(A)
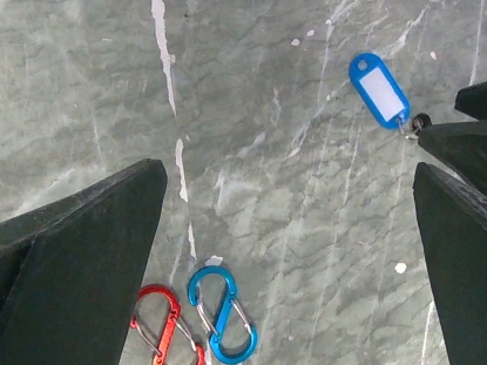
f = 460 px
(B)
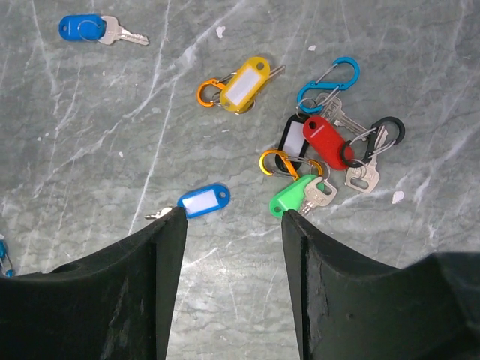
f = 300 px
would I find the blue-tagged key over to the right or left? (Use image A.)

Right.

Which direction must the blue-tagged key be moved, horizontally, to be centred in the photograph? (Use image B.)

Right.

